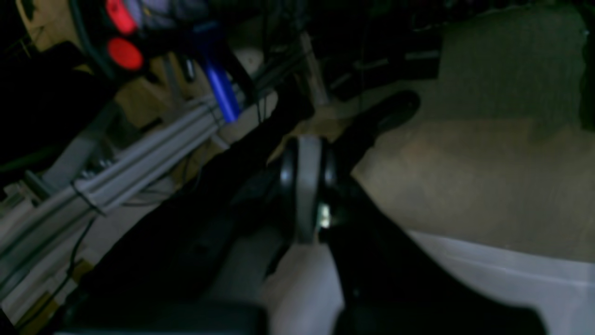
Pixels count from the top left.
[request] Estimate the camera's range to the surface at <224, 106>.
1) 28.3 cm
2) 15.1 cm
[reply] 1) 28.3 cm
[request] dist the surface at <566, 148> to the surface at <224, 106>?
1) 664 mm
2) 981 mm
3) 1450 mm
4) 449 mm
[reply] 2) 981 mm
